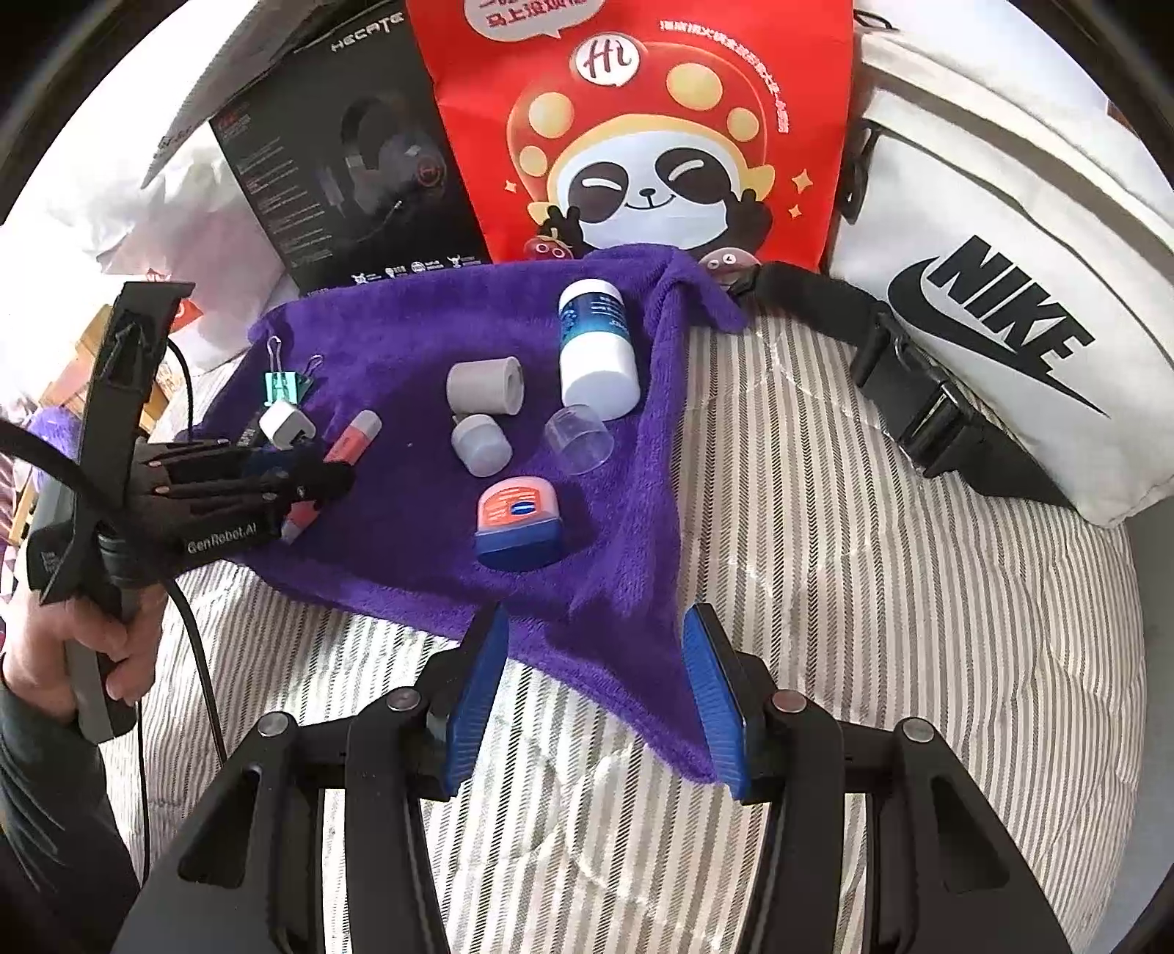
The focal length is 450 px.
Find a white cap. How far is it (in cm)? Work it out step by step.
Pixel: (483, 448)
Opposite edges: (460, 459), (501, 431)
Span in the image = √((501 - 460)² + (459 - 431)²) = 50 px
Physical span ≈ 2.3 cm
Depth = focal length · physical span / span in the image = 450 · 2.3 / 50 = 20.7 cm
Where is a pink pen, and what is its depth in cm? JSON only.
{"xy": [360, 432], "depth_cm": 22.6}
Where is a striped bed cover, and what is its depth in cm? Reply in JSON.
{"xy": [890, 594], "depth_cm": 16.1}
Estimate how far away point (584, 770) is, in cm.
14.7
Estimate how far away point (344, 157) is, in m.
0.21
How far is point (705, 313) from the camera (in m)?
0.23
